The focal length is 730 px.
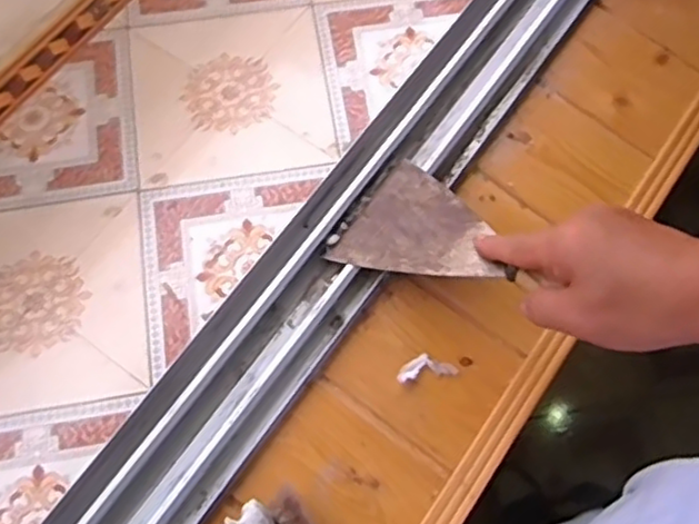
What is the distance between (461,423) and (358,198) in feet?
0.546

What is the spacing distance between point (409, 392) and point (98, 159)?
4.016 ft

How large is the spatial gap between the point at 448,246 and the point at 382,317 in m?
0.064

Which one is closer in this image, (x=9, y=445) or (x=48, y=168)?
(x=9, y=445)

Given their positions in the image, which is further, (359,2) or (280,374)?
(359,2)

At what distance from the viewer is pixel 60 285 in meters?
1.407

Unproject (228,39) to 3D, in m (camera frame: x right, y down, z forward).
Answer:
(-0.270, -0.496, 1.624)

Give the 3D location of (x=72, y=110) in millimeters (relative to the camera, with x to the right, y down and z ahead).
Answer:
(-583, -319, 1541)

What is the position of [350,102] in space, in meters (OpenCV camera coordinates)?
(0.003, -0.343, 1.567)

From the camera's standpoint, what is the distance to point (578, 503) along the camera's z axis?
1266 millimetres

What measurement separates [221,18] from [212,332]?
51.75 inches

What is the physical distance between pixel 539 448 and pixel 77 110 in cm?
114.7

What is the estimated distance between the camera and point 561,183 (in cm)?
51.9

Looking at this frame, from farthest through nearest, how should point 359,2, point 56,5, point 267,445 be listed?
point 359,2 > point 56,5 > point 267,445

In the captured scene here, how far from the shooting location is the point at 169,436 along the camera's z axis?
1.517ft

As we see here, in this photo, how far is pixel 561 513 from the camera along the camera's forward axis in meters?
1.261

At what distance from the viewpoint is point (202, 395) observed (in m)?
0.470

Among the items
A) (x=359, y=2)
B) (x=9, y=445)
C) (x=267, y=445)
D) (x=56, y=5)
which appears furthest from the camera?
(x=359, y=2)

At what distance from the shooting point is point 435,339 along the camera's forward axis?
0.478 m

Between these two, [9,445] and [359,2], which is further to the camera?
[359,2]

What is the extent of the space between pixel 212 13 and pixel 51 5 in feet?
1.117

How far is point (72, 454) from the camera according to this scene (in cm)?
132.5

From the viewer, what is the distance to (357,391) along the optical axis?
463 mm
